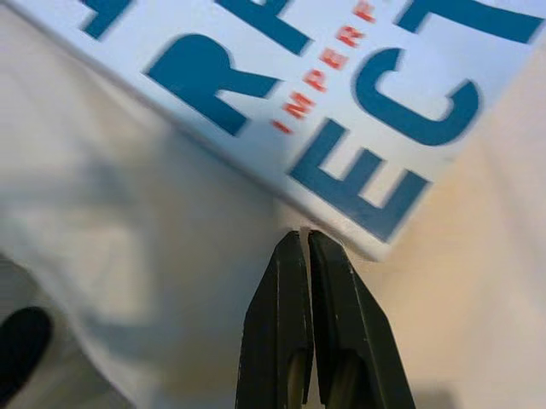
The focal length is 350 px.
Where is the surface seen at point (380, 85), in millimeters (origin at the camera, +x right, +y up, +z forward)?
(32, 34, 103)

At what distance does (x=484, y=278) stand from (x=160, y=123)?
4.09 inches

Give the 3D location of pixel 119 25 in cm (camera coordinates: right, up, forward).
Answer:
(-4.7, 5.2, 10.3)

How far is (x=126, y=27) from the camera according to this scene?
10.3 cm

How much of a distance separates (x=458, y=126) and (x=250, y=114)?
61 millimetres

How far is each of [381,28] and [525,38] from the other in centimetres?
4.5

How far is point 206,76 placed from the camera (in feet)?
0.333

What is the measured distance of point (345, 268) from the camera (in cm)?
7.4

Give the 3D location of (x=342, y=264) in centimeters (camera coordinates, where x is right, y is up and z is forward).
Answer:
(1.5, -1.4, 7.6)

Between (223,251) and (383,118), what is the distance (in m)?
0.064

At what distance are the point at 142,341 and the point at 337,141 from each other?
3.10 inches

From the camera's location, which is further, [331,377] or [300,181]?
[300,181]

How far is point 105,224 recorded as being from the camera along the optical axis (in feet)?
0.335

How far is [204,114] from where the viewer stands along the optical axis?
0.328ft

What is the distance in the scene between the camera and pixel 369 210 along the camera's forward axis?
96 millimetres

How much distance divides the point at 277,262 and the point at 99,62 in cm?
8.2

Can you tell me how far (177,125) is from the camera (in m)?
0.103

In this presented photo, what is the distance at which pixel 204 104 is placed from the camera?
3.96 inches

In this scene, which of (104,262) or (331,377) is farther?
(104,262)

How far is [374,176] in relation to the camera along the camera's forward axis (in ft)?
0.321

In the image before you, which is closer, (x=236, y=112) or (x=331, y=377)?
(x=331, y=377)
